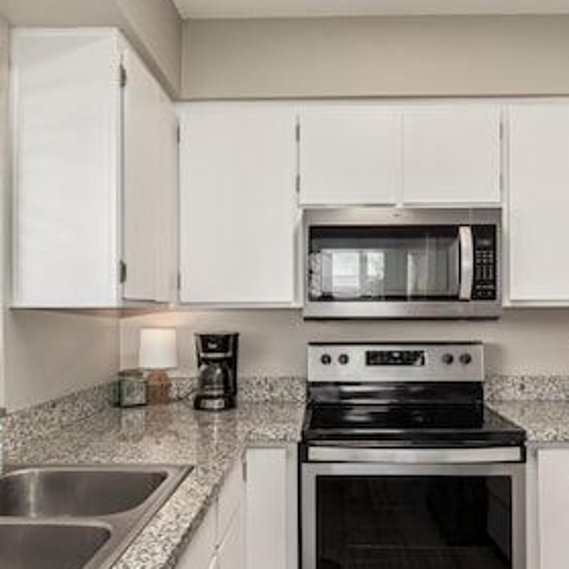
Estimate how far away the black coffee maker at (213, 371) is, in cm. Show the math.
Opposite edges: (216, 332), (215, 410)
True span ≈ 31.6 cm
Span in the image = √((216 − 215)² + (410 − 332)²) = 78 px
Focal length ≈ 650 px
Distance from the camera = focal length × true span ÷ span in the image = 650 × 31.6 ÷ 78 = 263.3 cm
